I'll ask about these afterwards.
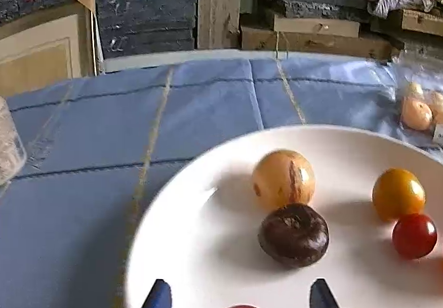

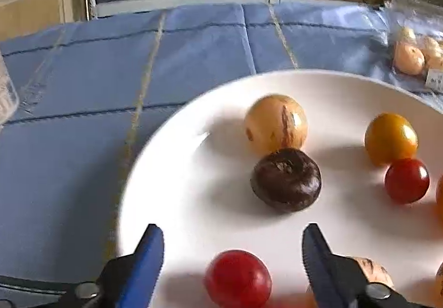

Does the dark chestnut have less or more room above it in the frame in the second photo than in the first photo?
less
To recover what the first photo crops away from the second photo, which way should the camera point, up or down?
down
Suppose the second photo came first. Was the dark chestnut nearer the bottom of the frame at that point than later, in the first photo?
no
